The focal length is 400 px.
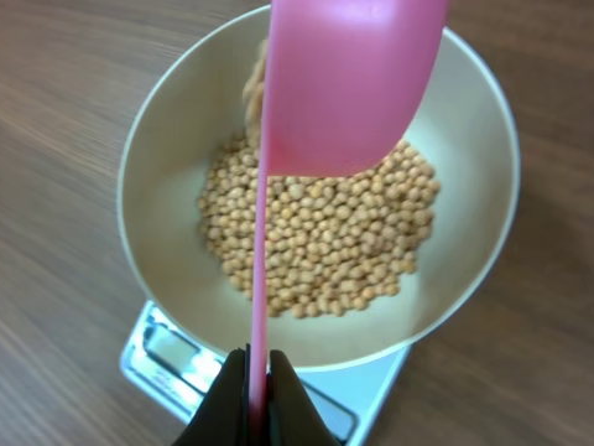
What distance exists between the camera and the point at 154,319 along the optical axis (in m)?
0.25

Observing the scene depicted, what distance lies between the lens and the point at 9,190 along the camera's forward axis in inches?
12.96

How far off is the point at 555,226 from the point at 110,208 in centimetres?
29.9

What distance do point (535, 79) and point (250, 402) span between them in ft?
0.91

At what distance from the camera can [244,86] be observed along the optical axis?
0.23 m

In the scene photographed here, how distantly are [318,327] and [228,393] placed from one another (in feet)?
0.43

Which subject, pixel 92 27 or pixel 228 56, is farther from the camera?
pixel 92 27

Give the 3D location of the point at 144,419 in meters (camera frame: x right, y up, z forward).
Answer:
(-0.101, -0.130, 0.256)

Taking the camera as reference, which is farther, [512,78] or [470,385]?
[512,78]

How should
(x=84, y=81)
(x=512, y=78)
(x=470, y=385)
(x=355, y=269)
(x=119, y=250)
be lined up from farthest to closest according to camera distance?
(x=84, y=81) > (x=119, y=250) > (x=512, y=78) > (x=470, y=385) > (x=355, y=269)

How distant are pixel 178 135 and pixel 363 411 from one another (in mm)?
177

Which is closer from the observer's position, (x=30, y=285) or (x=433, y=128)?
(x=433, y=128)

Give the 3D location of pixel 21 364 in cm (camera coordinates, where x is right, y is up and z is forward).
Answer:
(-20.9, -10.8, 28.4)

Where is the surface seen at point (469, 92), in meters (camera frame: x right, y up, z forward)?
(0.070, 0.054, 0.171)

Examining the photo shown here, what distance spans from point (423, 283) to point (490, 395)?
86 millimetres

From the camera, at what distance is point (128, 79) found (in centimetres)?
33.3

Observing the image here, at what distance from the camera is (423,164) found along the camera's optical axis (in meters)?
0.22

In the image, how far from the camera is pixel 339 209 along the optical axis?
20.9 centimetres

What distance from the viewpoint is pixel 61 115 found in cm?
33.8

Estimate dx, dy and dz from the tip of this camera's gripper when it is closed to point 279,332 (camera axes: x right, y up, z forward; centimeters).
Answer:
(0.0, -1.8, 10.1)

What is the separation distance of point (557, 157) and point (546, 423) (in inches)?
5.78

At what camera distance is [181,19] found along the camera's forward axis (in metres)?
0.34

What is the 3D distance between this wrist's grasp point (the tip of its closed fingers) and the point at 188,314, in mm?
87

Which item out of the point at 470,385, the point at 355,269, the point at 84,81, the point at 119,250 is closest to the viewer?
the point at 355,269

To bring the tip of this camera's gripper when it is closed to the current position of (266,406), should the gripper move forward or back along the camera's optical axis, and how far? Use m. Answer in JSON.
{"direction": "back", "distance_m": 0.022}

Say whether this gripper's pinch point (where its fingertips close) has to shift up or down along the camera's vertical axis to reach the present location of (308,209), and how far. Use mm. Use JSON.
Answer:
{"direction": "up", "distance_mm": 41}

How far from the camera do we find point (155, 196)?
20.2 cm
